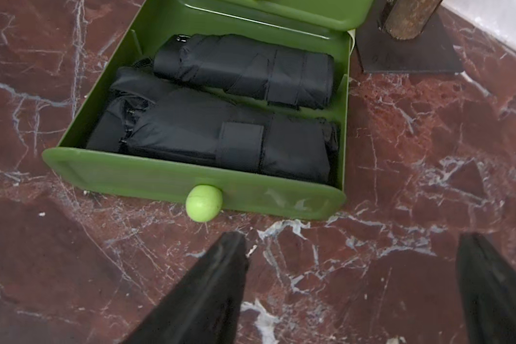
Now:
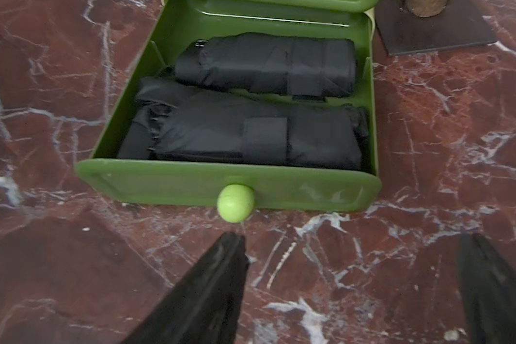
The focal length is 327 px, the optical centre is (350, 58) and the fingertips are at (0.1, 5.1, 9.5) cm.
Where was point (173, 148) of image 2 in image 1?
[146, 143]
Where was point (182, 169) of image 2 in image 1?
[156, 166]
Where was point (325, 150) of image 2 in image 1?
[296, 161]
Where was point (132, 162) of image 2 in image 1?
[105, 154]
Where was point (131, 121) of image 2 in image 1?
[104, 110]
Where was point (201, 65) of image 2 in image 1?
[182, 62]
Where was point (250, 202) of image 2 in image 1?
[218, 203]
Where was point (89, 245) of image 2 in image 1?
[44, 231]
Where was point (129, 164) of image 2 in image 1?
[101, 157]
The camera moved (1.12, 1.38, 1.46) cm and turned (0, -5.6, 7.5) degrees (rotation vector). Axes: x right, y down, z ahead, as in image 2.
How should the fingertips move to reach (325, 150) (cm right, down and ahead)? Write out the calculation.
In image 1: (296, 161)
Lens distortion: small, but non-square pixels can throw off triangulation
Depth: about 23.6 cm
Right of the camera: about -1.8 cm
Down from the camera: about 6.2 cm
From the fingertips = (right, down, depth) - fingertips = (-1.8, 6.2, 23.6) - (0.1, 5.1, 9.5) = (-1.9, 1.1, 14.1) cm
Would the fingertips close on that exact spot? no
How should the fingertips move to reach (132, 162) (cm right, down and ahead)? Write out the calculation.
In image 1: (105, 154)
Lens distortion: small
With the camera's turn undone = (105, 154) rotated by (0, 5.6, -7.5) degrees = (165, 175)
Disparity in x = 165 - 132 = 33 px
Pixels from centre = 165 - 350 = -185 px
Depth = (focal length * move right - pixels from centre * move ahead) / disparity = (327 * 1.12 - (-185) * 1.46) / 33 = (366.24 - (-270.1)) / 33 = 636.34 / 33 = 19.3 cm
Right of the camera: about -12.9 cm
Down from the camera: about 5.7 cm
From the fingertips = (right, down, depth) - fingertips = (-12.9, 5.7, 19.3) - (0.1, 5.1, 9.5) = (-13.0, 0.6, 9.8) cm
Would the fingertips close on that exact spot? no
